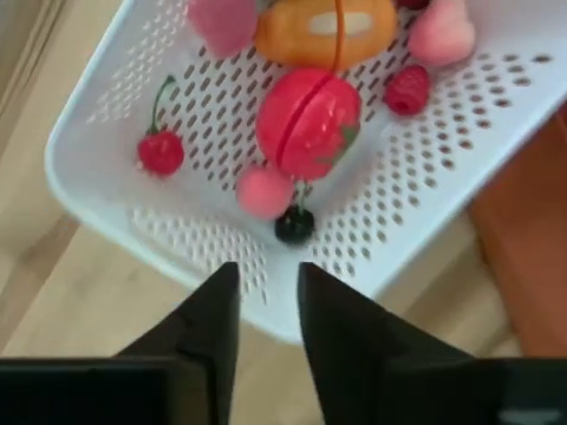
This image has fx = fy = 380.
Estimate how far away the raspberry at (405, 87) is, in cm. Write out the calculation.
True span ~ 2.3 cm
Opposite edges: (394, 76), (424, 106)
Span in pixels = sqrt((424 - 394)**2 + (106 - 76)**2) = 42 px
Distance = focal length * true span / span in pixels = 380 * 2.3 / 42 = 20.8 cm
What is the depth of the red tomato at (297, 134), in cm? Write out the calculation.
True span ~ 5.2 cm
Opposite edges: (274, 166), (340, 78)
Span in pixels = sqrt((340 - 274)**2 + (166 - 78)**2) = 110 px
Distance = focal length * true span / span in pixels = 380 * 5.2 / 110 = 18.0 cm
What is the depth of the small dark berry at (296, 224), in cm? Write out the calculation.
True span ~ 2.5 cm
Opposite edges: (281, 240), (310, 211)
Span in pixels = sqrt((310 - 281)**2 + (240 - 211)**2) = 41 px
Distance = focal length * true span / span in pixels = 380 * 2.5 / 41 = 23.2 cm
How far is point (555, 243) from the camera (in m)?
0.243
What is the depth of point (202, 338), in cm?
6.3
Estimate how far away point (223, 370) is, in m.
0.070
